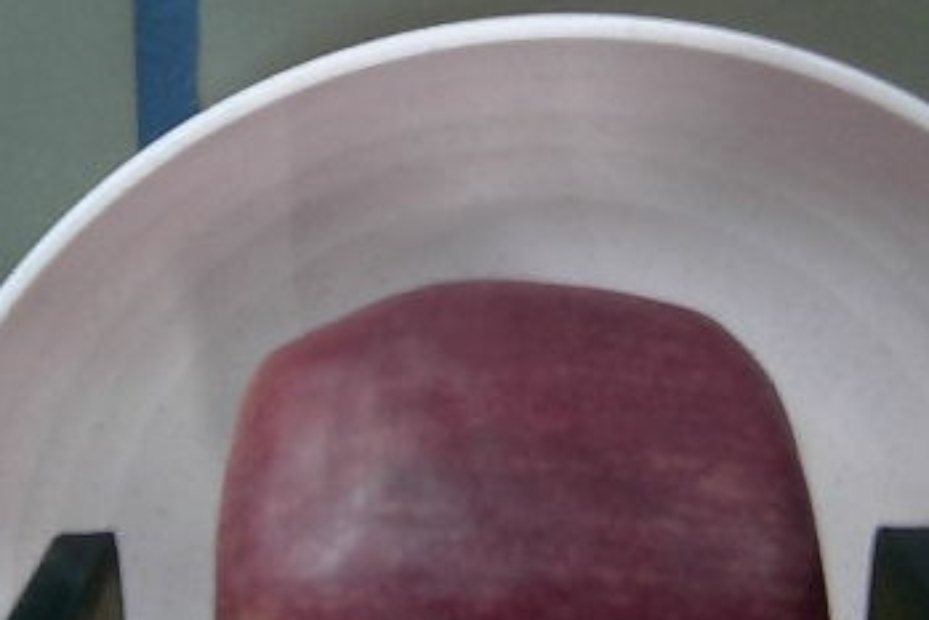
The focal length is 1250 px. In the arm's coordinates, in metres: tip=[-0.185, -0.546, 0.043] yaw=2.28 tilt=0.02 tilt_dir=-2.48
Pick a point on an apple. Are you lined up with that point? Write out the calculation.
Apple: pixel (531, 589)
Spot straight below the gripper: (491, 566)
Offset right in the image ≈ 0.003 m
Offset up in the image ≈ 0.014 m
Image right, in the arm's axes = (cos(yaw), sin(yaw)) = (cos(2.28), sin(2.28)) = (-0.651, 0.759)
Image up, in the arm's axes = (-sin(yaw), cos(yaw)) = (-0.759, -0.651)
Move = offset right × image right + offset up × image up = 0.003 × (-0.651, 0.759) + 0.014 × (-0.759, -0.651) = (-0.013, -0.007) m
New position = tip + move = (-0.185, -0.546) + (-0.013, -0.007) = (-0.198, -0.553) m
Length of the move = √((-0.013)² + (-0.007)²) = 0.015 m
Lined up (within 0.02 m)? 0.015 < 0.02, so yes
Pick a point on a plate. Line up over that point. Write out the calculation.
Plate: pixel (594, 139)
Spot straight below the gripper: (491, 566)
Offset right in the image ≈ 0.017 m
Offset up in the image ≈ 0.052 m
Image right, in the arm's axes = (cos(yaw), sin(yaw)) = (cos(2.28), sin(2.28)) = (-0.651, 0.759)
Image up, in the arm's axes = (-sin(yaw), cos(yaw)) = (-0.759, -0.651)
Move = offset right × image right + offset up × image up = 0.017 × (-0.651, 0.759) + 0.052 × (-0.759, -0.651) = (-0.051, -0.021) m
New position = tip + move = (-0.185, -0.546) + (-0.051, -0.021) = (-0.236, -0.567) m
Length of the move = √((-0.051)² + (-0.021)²) = 0.055 m
Lined up before the move (within 0.02 m)? 0.055 ≥ 0.02, so no
